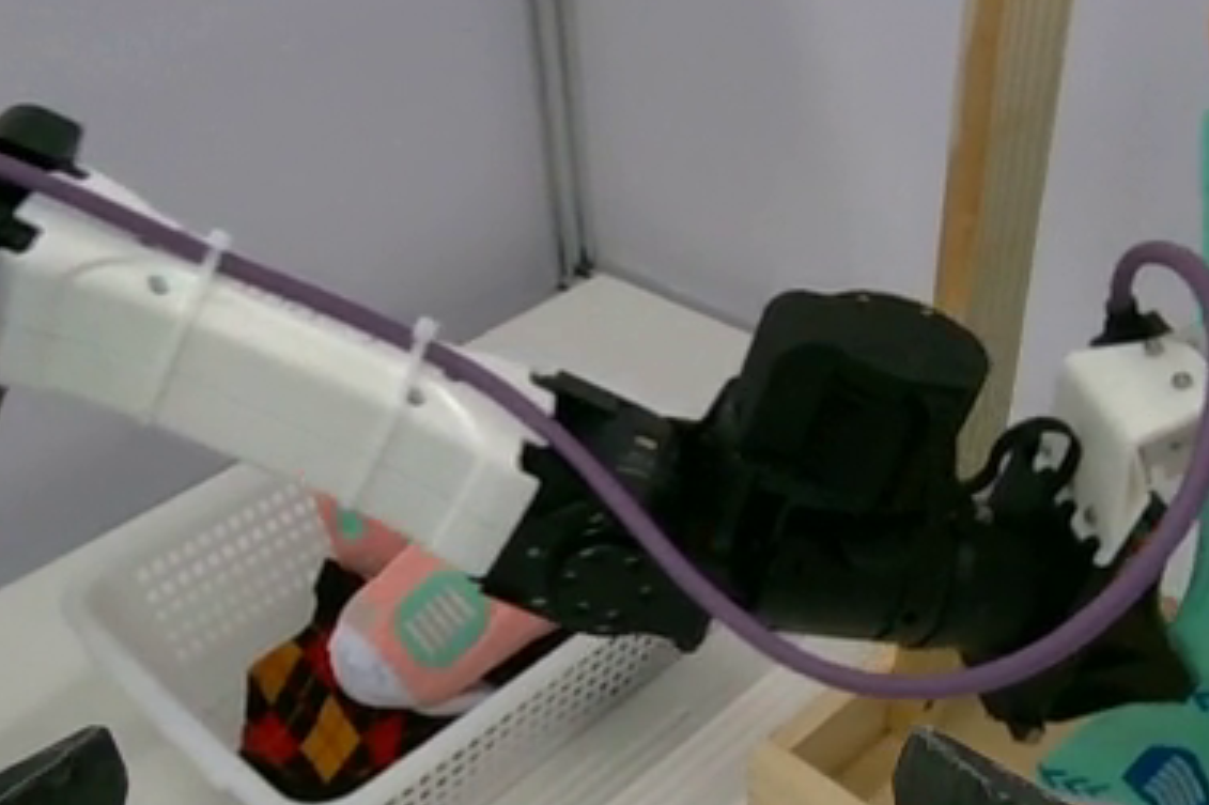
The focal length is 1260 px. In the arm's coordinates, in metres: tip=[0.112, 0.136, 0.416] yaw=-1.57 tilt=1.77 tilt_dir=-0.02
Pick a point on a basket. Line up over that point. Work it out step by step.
Basket: at (440, 764)
Where the gripper would land: below the picture
Gap right in the picture ≈ -0.068 m
Gap up in the picture ≈ 0.303 m
Picture right, in the arm's axes = (cos(yaw), sin(yaw)) = (cos(-1.57), sin(-1.57)) = (0.001, -1.000)
Picture up, in the arm's axes = (-sin(yaw), cos(yaw)) = (1.000, 0.001)
Move = gap right × picture right + gap up × picture up = -0.068 × (0.001, -1.000) + 0.303 × (1.000, 0.001) = (0.303, 0.068) m
New position = tip + move = (0.112, 0.136) + (0.303, 0.068) = (0.415, 0.204) m
Distance to move = √(0.303² + 0.068²) = 0.311 m
Lined up to begin with (within 0.02 m)? 0.311 ≥ 0.02, so no
